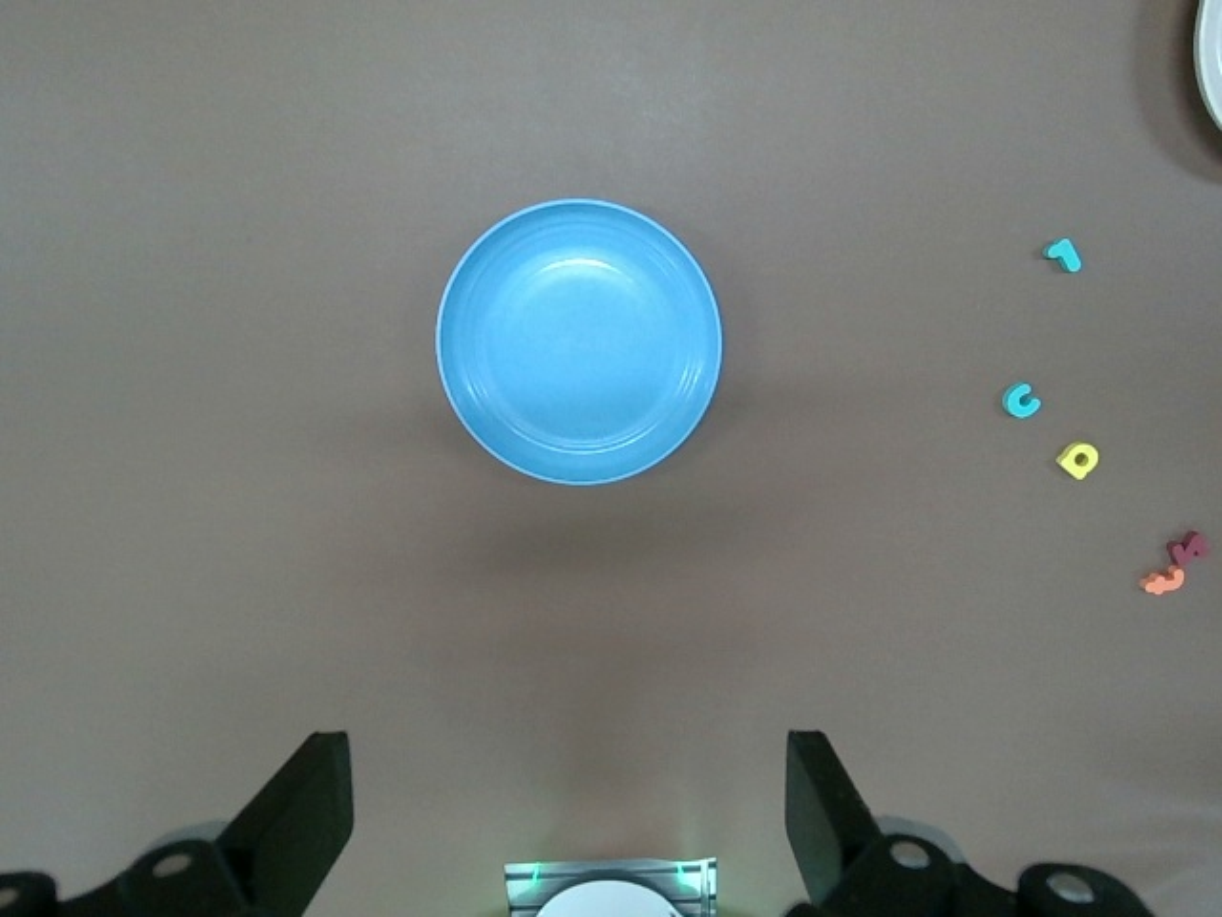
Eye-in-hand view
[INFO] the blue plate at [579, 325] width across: 195 mm
